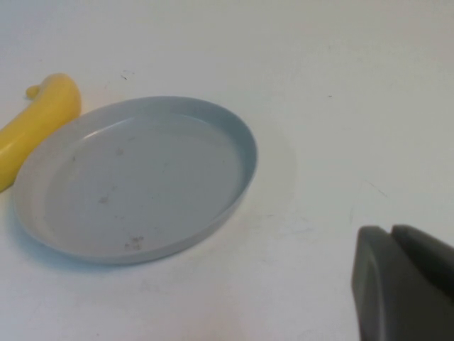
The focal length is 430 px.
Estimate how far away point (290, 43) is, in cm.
49.9
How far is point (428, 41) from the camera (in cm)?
47.5
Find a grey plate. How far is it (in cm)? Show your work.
Pixel: (141, 184)
Opposite edges: (16, 215), (256, 147)
Size in the image = √((256 − 16)² + (215 − 147)²) = 249 px
Physical size ≈ 18.5 cm
Depth = focal length × physical size ÷ size in the image = 430 × 18.5 ÷ 249 = 31.9 cm
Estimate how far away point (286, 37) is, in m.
0.511
